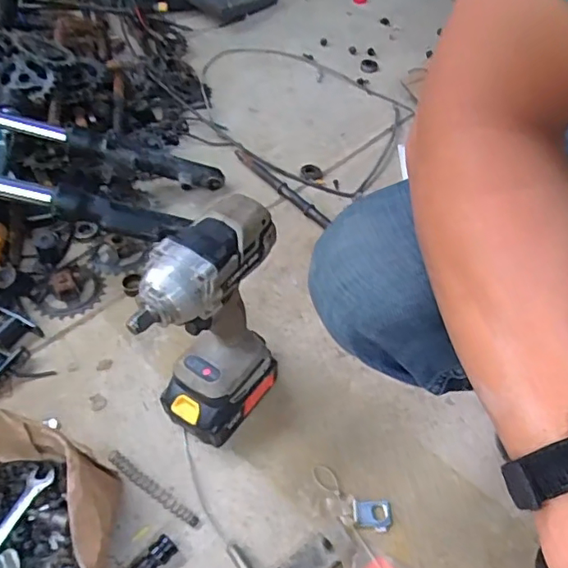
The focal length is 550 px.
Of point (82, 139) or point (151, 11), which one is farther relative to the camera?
point (151, 11)

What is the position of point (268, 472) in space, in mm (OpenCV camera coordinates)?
(-14, 198, 580)

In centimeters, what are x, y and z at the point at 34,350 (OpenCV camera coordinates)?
(-28.9, 7.8, 68.3)

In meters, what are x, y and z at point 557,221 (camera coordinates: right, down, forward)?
(0.127, -0.029, 0.243)

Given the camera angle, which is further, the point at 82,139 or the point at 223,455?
the point at 82,139

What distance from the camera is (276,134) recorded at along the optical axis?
3.193 feet

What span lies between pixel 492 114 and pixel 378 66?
961 mm

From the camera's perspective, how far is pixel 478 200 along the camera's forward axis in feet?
0.79

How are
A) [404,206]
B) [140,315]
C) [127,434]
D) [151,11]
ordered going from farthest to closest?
[151,11] → [127,434] → [140,315] → [404,206]

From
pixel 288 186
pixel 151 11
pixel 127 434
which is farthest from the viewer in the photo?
pixel 151 11

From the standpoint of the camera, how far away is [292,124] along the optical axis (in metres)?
0.99

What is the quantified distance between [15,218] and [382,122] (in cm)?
61.0

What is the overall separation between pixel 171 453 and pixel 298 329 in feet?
0.69

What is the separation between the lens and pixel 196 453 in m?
0.59

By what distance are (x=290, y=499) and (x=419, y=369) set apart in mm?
290

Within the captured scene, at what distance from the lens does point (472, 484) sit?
1.851ft

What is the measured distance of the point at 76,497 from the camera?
1.605ft

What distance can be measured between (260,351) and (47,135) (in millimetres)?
448

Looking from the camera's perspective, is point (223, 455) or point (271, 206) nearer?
point (223, 455)

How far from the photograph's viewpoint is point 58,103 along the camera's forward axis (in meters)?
0.90

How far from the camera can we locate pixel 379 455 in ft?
1.95

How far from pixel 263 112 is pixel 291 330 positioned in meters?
0.50

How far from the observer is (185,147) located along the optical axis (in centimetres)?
92.3
